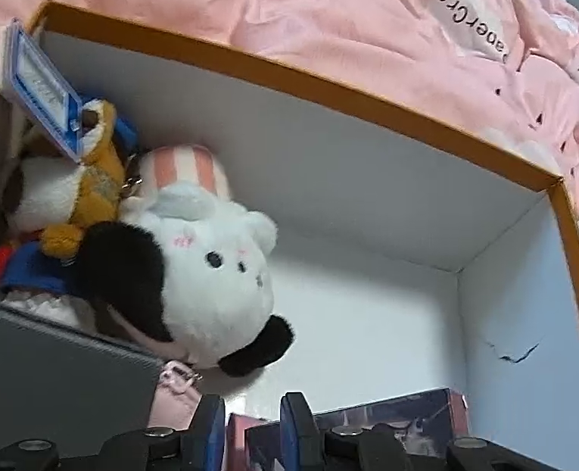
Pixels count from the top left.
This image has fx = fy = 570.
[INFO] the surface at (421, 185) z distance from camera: 0.329 m
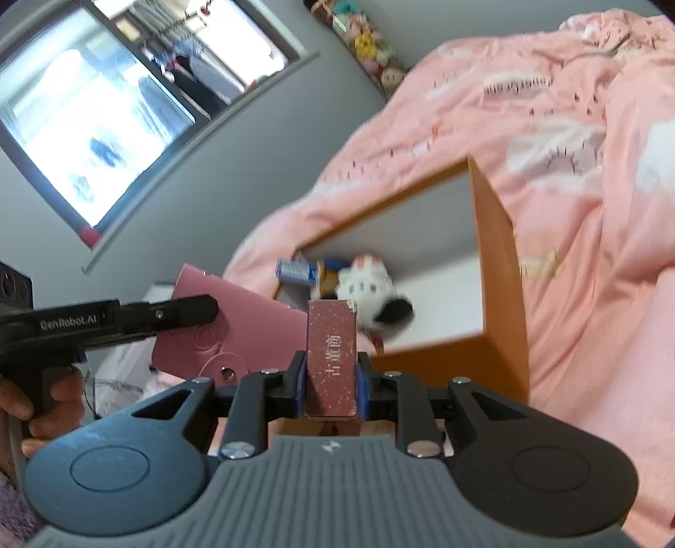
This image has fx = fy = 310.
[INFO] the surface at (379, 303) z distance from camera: 0.383 m
